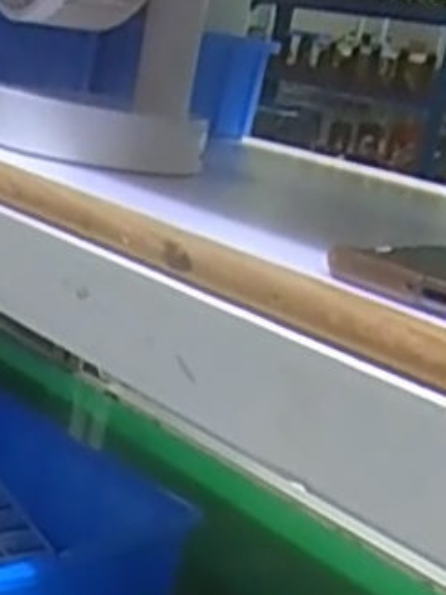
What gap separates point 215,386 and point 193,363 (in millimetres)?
12

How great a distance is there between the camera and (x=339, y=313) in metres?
0.286

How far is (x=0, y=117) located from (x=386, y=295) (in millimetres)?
230

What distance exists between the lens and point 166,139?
1.488 feet

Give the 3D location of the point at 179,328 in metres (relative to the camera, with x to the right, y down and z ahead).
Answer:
(-0.014, 0.010, 0.324)

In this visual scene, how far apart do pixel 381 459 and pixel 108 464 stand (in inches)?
12.92

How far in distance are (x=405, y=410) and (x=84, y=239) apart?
5.47 inches

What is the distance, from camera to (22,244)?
1.272 ft

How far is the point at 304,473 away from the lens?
291mm

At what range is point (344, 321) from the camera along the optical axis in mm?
284

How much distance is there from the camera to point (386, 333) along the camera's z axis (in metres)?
0.275

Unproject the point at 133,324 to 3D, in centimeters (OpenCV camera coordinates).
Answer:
(-2.9, 0.9, 33.8)

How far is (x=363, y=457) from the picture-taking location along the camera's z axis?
0.910 ft

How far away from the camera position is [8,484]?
600 mm

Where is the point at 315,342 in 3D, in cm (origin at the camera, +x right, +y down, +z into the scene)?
(2.5, 1.2, 28.8)

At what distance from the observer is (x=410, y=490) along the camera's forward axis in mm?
267
